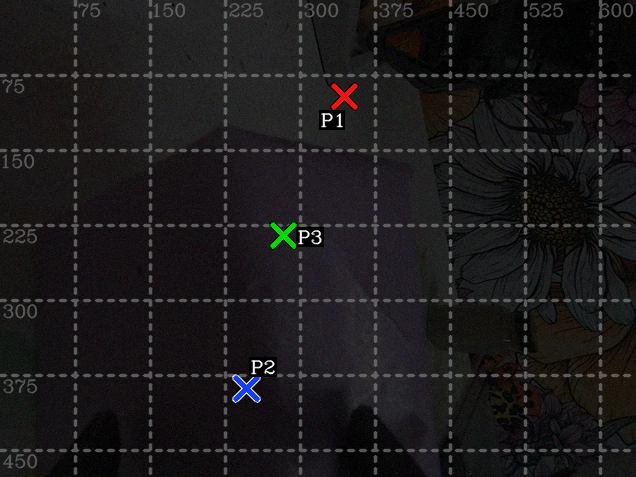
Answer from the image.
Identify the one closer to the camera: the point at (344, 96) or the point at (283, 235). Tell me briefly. It looks like the point at (283, 235) is nearer.
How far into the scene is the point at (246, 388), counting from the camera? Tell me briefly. Looks like 3.0 in.
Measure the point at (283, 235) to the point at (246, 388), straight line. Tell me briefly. Looks like 1.2 in.
